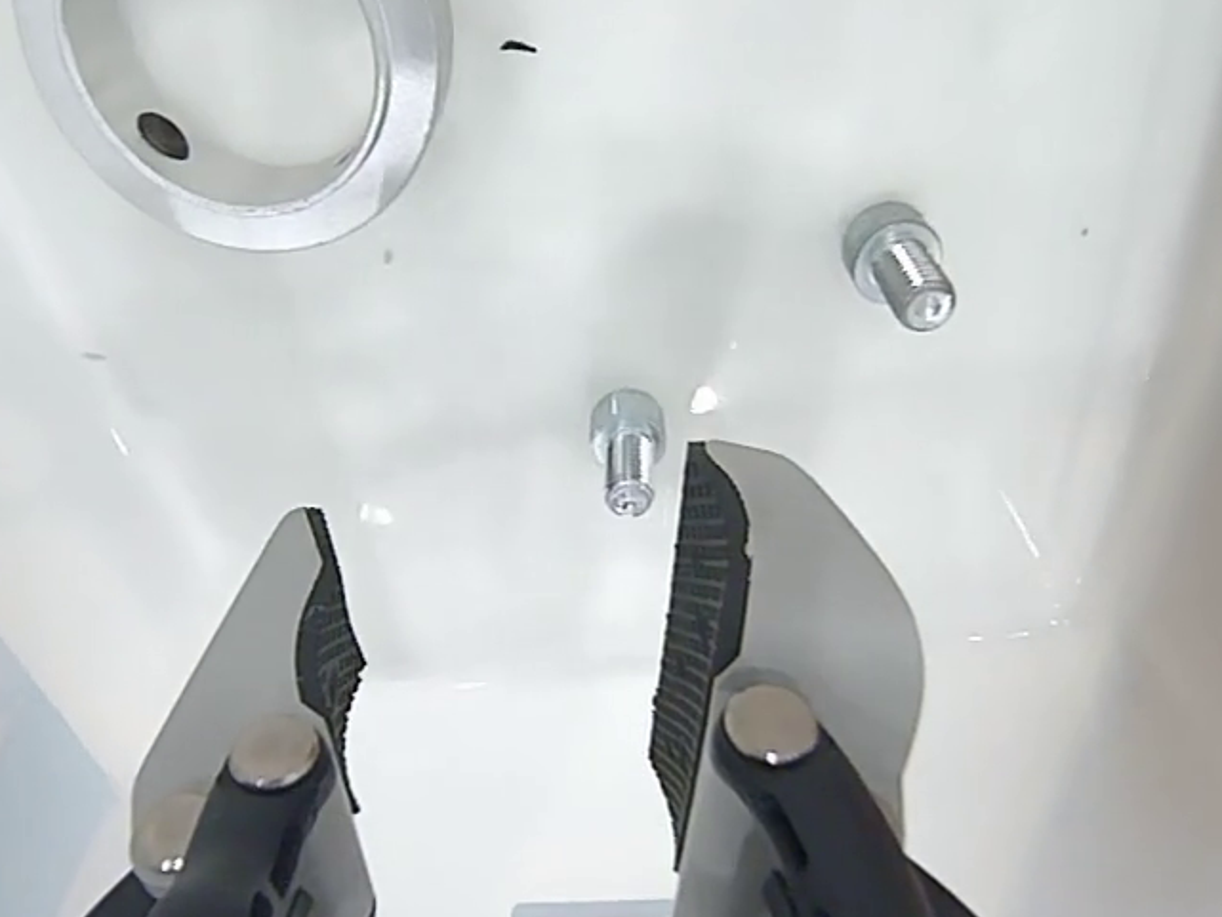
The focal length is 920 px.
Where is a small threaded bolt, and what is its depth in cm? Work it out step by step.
Location: (631, 439)
Edges: (628, 389), (628, 515)
Apparent size = 515 − 389 = 126 px
Physical size ≈ 2.1 cm
Depth = focal length × physical size ÷ apparent size = 920 × 2.1 ÷ 126 = 15.3 cm
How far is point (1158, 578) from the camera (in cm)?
16.1
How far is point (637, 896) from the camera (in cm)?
16.1
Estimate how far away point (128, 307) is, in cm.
14.3
